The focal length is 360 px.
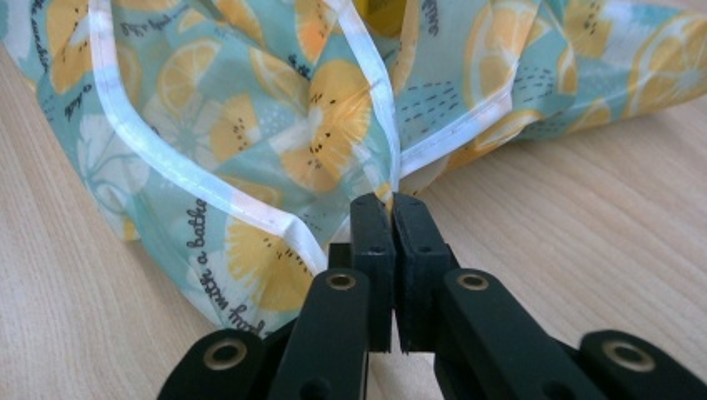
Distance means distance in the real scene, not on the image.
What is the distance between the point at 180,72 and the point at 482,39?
11.4 centimetres

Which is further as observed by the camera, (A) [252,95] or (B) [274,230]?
(A) [252,95]

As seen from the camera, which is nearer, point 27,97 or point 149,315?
point 149,315

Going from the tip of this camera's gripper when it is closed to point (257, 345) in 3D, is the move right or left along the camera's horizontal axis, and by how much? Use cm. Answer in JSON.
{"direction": "left", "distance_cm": 2.4}

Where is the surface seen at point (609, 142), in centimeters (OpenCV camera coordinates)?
(12.0, -2.7, 16.8)

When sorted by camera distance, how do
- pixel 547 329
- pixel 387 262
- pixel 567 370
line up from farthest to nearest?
1. pixel 547 329
2. pixel 387 262
3. pixel 567 370

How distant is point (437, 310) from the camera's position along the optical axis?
7.3cm

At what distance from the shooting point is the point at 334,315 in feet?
0.20

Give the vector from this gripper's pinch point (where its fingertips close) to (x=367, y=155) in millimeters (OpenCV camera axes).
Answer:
(-4, -22, 1)

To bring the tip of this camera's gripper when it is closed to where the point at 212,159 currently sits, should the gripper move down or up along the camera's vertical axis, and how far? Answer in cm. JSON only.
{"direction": "up", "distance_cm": 2.3}

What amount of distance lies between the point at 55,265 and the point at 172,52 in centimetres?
9.7

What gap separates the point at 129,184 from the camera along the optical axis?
0.11m

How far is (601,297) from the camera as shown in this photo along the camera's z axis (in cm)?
13.8

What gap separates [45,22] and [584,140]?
0.760ft

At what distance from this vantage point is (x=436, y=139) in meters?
0.11

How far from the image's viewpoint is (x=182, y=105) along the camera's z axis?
0.457 feet

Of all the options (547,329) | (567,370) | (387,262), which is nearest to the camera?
(567,370)

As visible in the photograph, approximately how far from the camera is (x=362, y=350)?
54mm

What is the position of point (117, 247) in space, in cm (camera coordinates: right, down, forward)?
(-9.5, 1.9, 14.6)

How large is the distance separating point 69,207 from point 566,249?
0.21 m

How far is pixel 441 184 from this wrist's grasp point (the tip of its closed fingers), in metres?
0.06

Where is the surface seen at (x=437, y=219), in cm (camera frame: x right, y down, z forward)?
(3.6, 0.8, 15.1)

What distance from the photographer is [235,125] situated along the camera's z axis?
0.14 metres

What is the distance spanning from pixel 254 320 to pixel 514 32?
126 millimetres

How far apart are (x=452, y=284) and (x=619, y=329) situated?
108 mm

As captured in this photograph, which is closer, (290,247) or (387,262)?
(387,262)

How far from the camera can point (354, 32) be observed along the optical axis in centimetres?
12.4
